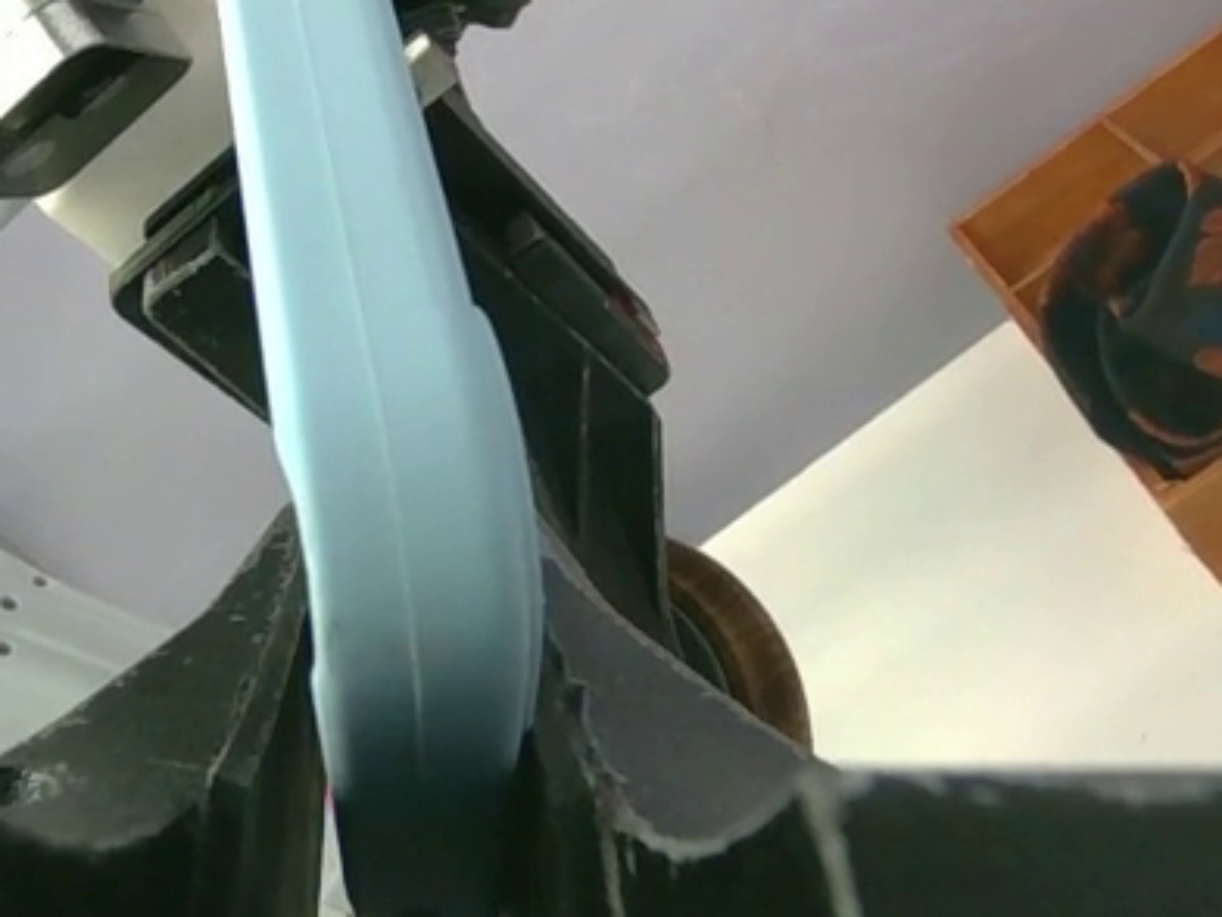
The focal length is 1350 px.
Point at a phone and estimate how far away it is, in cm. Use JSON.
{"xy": [372, 338], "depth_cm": 8.8}
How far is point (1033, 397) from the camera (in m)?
0.626
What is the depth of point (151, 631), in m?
0.489
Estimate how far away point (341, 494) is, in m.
0.085
